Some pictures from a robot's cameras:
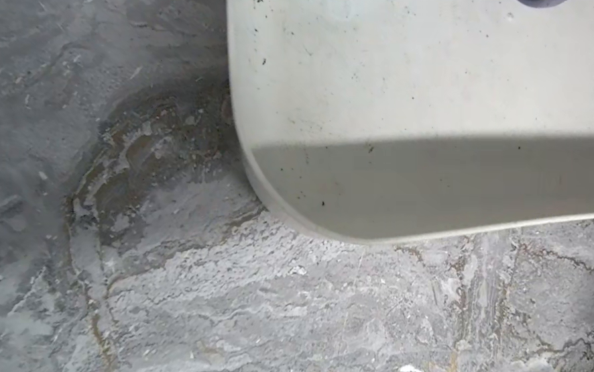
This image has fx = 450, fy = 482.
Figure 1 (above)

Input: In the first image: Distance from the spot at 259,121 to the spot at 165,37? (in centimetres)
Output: 5.9cm
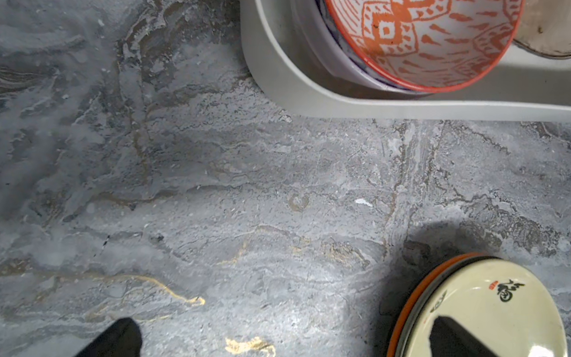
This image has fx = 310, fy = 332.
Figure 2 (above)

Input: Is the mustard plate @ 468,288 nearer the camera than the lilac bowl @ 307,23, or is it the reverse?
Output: the lilac bowl
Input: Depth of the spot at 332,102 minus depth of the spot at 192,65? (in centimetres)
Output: -5.0cm
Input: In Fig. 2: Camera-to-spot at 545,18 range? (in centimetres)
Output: 28.0cm
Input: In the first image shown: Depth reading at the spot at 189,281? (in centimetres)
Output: 22.6cm
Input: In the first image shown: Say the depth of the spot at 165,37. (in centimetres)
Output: 24.4cm
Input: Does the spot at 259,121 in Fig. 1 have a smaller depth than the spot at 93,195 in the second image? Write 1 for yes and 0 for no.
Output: 0
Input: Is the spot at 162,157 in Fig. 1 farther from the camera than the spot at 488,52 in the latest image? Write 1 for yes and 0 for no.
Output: 1
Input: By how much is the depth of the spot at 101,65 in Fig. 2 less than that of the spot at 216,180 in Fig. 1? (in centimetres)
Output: 6.0cm
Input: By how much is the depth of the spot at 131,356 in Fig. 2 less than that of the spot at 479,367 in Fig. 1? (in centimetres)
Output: 14.1cm
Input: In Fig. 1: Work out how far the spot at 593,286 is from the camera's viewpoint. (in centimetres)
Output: 26.3cm
